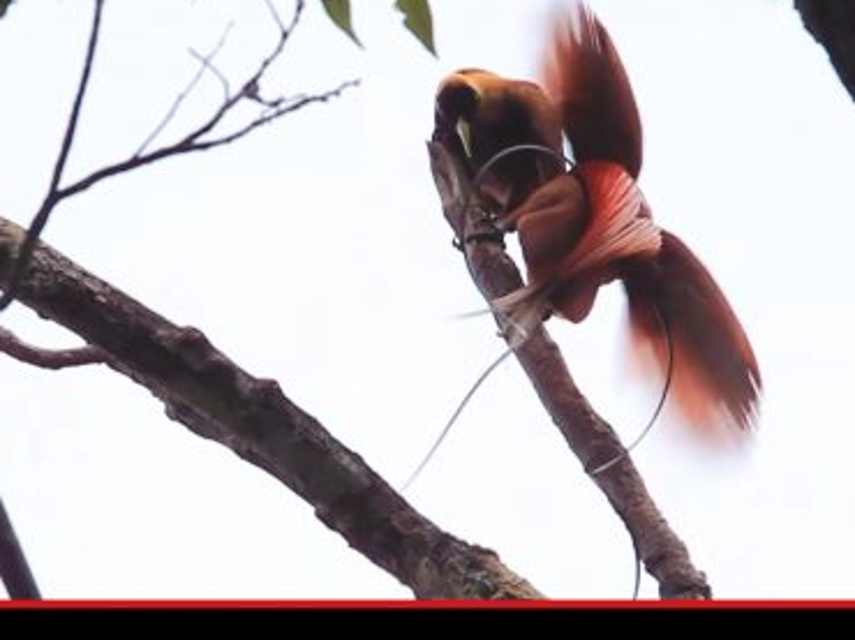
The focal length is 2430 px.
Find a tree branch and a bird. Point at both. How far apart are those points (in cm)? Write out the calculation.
Tree branch: at (186, 382), depth ≈ 160.2 cm
Bird: at (597, 218), depth ≈ 181.1 cm
Difference in the image plane ≈ 31.7 cm
Depth difference = 181.1 − 160.2 = 20.9 cm
Straight-line distance = √(difference in the image plane² + depth difference²) = √(31.7² + 20.9²) = 38.0 cm
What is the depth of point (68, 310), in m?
1.626
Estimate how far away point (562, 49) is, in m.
2.043
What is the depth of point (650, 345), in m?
1.908
